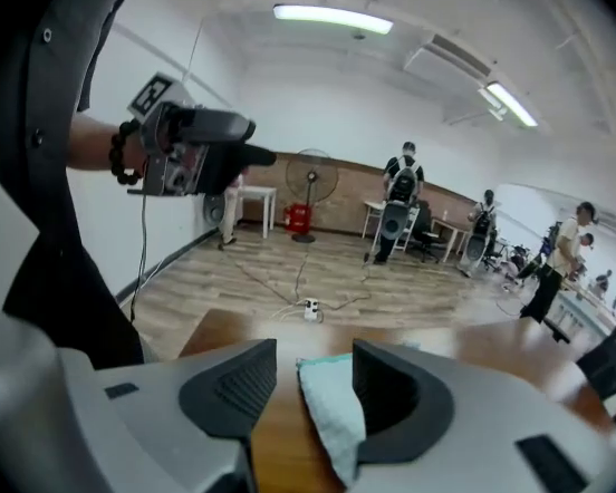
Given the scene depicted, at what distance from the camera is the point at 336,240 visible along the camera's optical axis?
2.885 metres

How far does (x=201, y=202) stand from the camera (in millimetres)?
1978

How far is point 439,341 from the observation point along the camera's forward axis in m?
0.238

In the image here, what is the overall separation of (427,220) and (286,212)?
8.555 ft

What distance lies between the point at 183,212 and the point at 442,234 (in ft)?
13.506

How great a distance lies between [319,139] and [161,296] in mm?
2960

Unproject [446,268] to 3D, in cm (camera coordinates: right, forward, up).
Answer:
(241.8, 238.3, -35.7)

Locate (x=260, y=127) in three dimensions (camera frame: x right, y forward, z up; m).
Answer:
(-0.795, 2.433, 1.979)

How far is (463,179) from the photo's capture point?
100.73 inches

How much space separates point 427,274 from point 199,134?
2.743 metres

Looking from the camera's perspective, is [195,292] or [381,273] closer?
[195,292]

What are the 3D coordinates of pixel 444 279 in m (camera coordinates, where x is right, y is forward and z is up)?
(2.013, 2.013, -0.468)

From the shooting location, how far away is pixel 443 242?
2.453 m

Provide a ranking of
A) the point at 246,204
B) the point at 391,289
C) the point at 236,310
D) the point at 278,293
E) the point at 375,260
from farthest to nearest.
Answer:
the point at 246,204
the point at 375,260
the point at 391,289
the point at 278,293
the point at 236,310

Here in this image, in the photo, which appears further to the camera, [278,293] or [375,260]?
[375,260]

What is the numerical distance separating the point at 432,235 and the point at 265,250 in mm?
2777

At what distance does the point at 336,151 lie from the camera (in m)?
2.606

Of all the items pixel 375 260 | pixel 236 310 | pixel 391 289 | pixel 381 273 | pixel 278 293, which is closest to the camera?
pixel 236 310

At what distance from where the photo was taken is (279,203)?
2.975 meters

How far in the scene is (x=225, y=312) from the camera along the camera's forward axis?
0.860ft

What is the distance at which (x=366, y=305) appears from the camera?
1405mm

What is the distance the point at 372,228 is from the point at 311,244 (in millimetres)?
1422

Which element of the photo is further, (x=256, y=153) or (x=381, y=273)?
(x=381, y=273)
